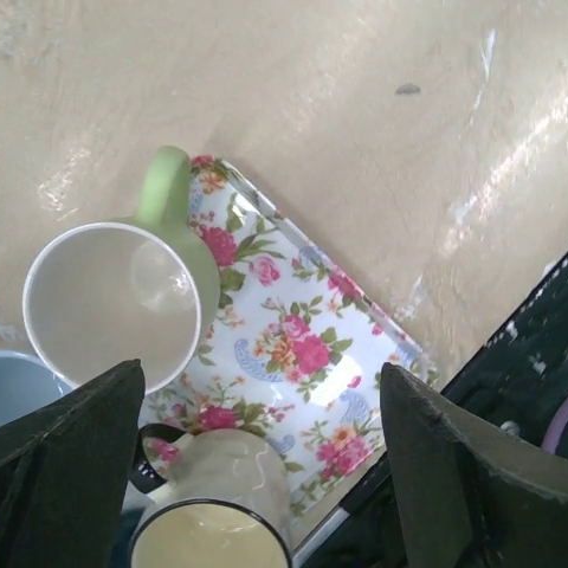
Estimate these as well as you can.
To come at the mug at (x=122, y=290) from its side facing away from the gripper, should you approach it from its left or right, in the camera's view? left
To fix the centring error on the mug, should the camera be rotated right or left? left
